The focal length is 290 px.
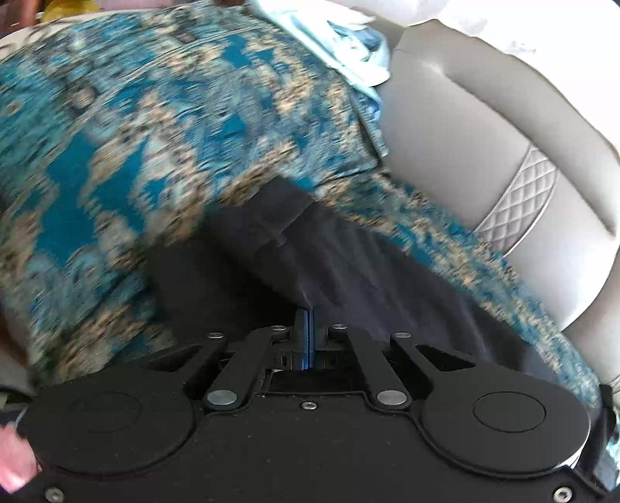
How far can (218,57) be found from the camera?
235 millimetres

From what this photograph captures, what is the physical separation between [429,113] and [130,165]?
0.497 meters

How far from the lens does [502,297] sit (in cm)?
37.3

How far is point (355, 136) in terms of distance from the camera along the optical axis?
459mm

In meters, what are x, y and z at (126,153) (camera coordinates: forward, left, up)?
(0.164, 0.127, 0.062)

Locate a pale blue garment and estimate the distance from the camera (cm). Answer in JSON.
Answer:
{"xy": [349, 50], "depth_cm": 44.3}

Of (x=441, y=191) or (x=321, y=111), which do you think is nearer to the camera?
(x=321, y=111)

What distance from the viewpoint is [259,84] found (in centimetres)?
27.2

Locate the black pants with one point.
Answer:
[295,248]

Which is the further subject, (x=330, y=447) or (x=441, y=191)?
(x=441, y=191)

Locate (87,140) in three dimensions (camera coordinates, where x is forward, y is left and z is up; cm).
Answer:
(13.8, 14.6, 6.8)

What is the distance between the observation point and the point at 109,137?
152 millimetres

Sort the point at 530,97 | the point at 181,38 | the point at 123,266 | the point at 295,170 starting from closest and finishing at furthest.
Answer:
the point at 123,266
the point at 181,38
the point at 295,170
the point at 530,97

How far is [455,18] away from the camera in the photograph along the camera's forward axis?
0.397m

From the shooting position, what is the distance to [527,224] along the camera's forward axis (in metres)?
0.431

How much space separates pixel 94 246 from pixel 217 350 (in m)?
0.135

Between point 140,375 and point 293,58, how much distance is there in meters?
0.400

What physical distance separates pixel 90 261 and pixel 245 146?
0.545 feet

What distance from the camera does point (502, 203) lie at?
0.444m
